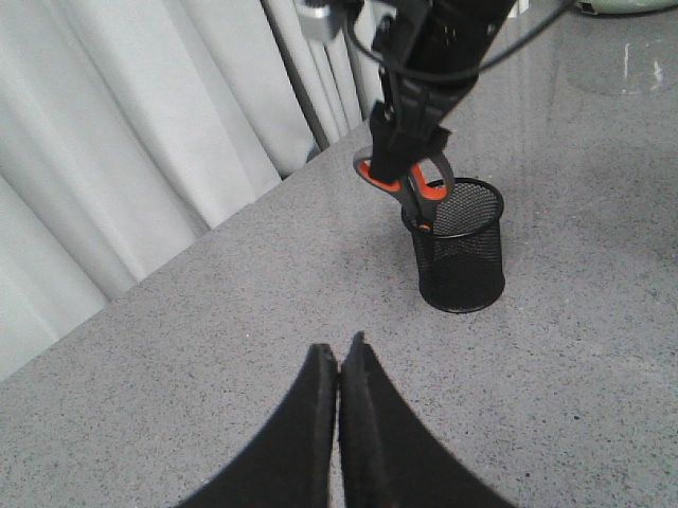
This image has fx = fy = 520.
- Is pixel 641,490 located more distant from the camera compared to pixel 479,187? Write 1 for yes and 0 for no.
= 0
- Which is further into the scene, pixel 395,175 or pixel 172,266?
= pixel 172,266
- Is pixel 57,215 less than 30 inches from the camera? Write 1 for yes and 0 for no.
= 1
- Depth estimate for pixel 206,15, please. Answer in inches. Round it. Digits only.
= 25
